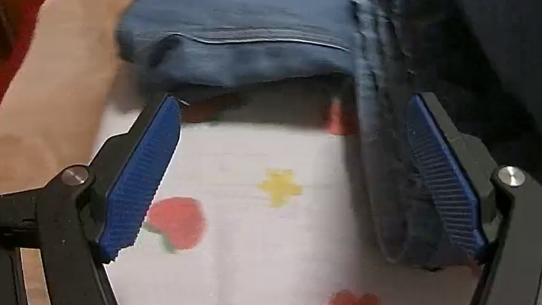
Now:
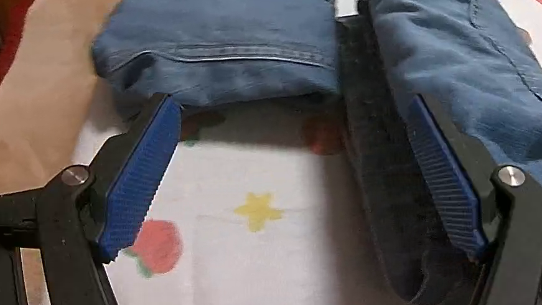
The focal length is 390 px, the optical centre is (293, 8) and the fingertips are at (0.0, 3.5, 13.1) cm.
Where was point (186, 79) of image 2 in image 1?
[211, 60]
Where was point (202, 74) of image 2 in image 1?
[226, 55]
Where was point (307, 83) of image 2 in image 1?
[328, 64]
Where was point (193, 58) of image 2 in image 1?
[217, 40]
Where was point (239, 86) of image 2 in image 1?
[262, 67]
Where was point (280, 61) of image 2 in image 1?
[301, 43]
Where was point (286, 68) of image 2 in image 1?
[307, 50]
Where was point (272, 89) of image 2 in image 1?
[294, 69]
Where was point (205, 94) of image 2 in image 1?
[228, 74]
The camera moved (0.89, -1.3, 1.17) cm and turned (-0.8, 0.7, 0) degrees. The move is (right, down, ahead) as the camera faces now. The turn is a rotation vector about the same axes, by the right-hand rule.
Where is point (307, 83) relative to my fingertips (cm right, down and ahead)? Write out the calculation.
In image 1: (328, 64)
Lens distortion: small
Corrected for the turn = (328, 64) rotated by (0.8, -0.7, 0) degrees = (323, 58)
Disparity in y = 58 − 83 = -25 px
Pixels from centre = 58 − 8 = 50 px
Depth = (focal length × move down − pixels from centre × move ahead) ÷ disparity = (390 × (-1.3) − 50 × 1.17) ÷ (-25) = (-507 − 58.5) ÷ (-25) = -565.5 ÷ (-25) = 22.6 cm
Right of the camera = (x − centre x) × depth ÷ focal length = (307 − 293) × 22.6 ÷ 390 = 0.8 cm
Down from the camera = (y − centre y) × depth ÷ focal length = (83 − 8) × 22.6 ÷ 390 = 4.3 cm
Offset = (right, down, depth) − fingertips = (0.8, 4.3, 22.6) − (0.0, 3.5, 13.1) = (0.8, 0.8, 9.5) cm
Would closing now pinch that exact spot? no
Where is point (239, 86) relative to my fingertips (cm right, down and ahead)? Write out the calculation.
In image 1: (262, 67)
Lens distortion: small
Corrected for the turn = (262, 67) rotated by (0.8, -0.7, 0) degrees = (257, 61)
Disparity in y = 61 − 86 = -25 px
Pixels from centre = 61 − 8 = 53 px
Depth = (focal length × move down − pixels from centre × move ahead) ÷ disparity = (390 × (-1.3) − 53 × 1.17) ÷ (-25) = (-507 − 62.01) ÷ (-25) = -569.01 ÷ (-25) = 22.8 cm
Right of the camera = (x − centre x) × depth ÷ focal length = (239 − 293) × 22.8 ÷ 390 = -3.2 cm
Down from the camera = (y − centre y) × depth ÷ focal length = (86 − 8) × 22.8 ÷ 390 = 4.6 cm
Offset = (right, down, depth) − fingertips = (-3.2, 4.6, 22.8) − (0.0, 3.5, 13.1) = (-3.2, 1.1, 9.7) cm
Would closing now pinch that exact spot? no
